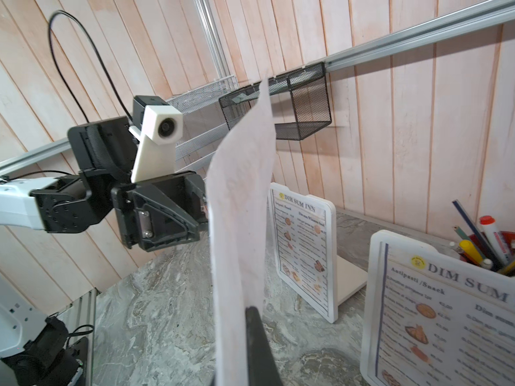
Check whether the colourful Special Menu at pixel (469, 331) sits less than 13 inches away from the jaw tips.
Yes
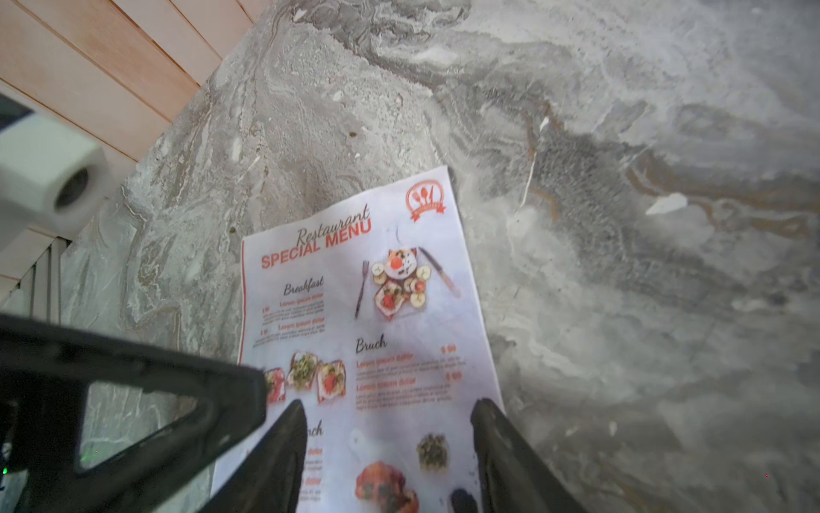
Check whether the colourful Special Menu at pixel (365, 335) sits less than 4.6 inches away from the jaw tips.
Yes
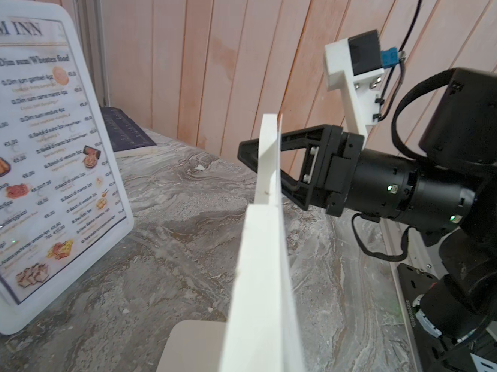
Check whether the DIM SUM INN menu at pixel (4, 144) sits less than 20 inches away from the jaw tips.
Yes
